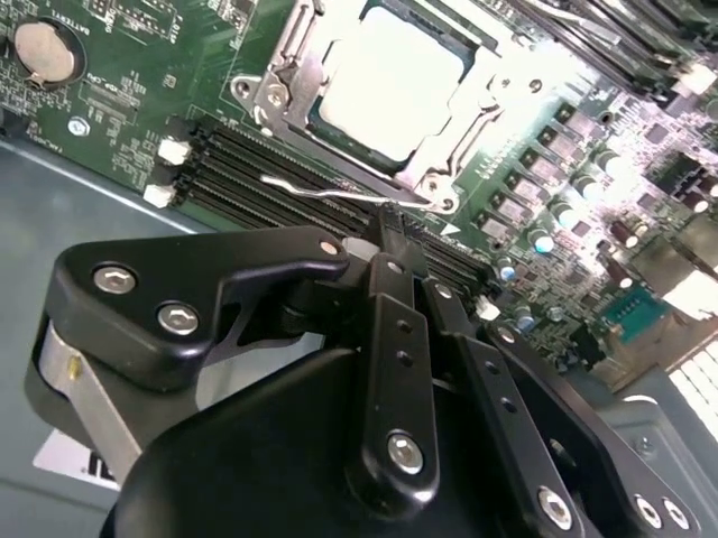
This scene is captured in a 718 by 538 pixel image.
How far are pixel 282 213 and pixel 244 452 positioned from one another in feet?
0.468

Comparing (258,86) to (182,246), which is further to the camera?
(258,86)

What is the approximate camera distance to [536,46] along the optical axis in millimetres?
157

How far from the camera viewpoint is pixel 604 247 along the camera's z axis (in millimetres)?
199

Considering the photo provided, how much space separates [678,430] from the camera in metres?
0.178

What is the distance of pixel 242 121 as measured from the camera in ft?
0.570

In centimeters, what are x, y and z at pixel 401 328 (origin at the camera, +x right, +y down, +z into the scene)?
(0.9, 1.3, 9.3)

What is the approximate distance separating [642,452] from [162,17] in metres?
0.239

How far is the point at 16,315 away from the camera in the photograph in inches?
10.00

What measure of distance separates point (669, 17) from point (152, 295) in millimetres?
181

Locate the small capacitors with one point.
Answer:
(539, 241)

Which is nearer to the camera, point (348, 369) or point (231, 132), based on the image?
point (348, 369)

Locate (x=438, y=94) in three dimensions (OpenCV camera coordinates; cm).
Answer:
(2.9, -6.2, 16.0)

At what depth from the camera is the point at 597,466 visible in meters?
0.086

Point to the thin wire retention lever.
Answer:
[337, 193]

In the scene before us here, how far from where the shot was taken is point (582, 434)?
9.2 cm

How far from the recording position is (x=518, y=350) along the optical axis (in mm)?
112

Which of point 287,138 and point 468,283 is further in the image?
point 468,283
